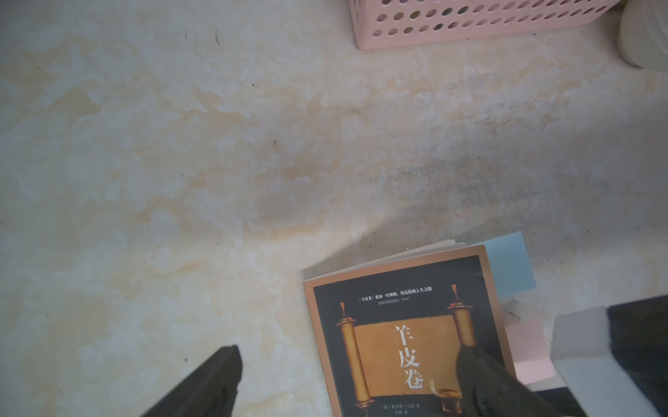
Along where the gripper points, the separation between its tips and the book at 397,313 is 6.4 centimeters.
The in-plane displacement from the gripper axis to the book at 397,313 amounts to 4.4 centimeters to the right and 5.3 centimeters down.
